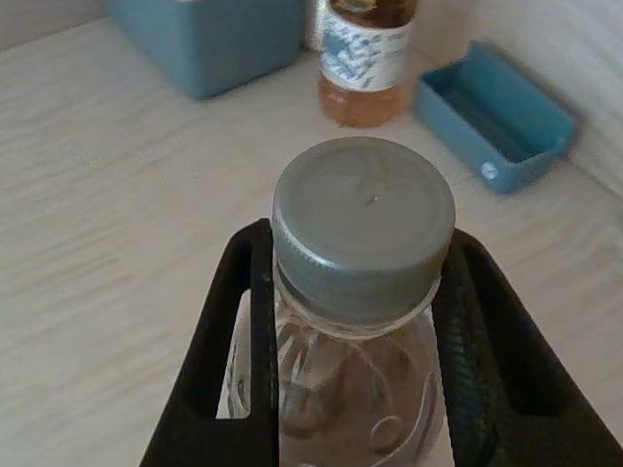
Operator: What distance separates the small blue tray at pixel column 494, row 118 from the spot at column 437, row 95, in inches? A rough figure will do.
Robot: 2 inches
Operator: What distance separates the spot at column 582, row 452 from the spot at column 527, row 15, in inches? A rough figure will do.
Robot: 16 inches
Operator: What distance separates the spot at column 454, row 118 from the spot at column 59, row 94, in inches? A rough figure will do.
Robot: 12 inches
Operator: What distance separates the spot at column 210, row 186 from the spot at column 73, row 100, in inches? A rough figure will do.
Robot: 6 inches
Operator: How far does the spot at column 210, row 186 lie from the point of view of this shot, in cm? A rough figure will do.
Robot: 42 centimetres
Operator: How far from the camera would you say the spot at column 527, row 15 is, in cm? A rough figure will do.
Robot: 42 centimetres
